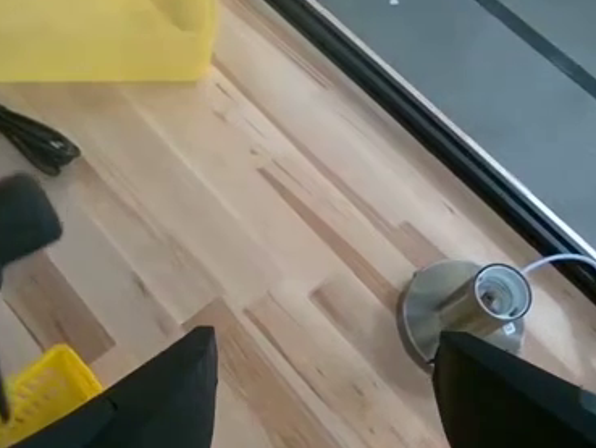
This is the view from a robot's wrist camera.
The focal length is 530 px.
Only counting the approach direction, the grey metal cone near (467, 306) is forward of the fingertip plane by 24 centimetres.
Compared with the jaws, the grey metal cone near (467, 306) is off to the right.
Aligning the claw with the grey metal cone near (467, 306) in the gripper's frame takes 12 centimetres to the right and 11 centimetres down.
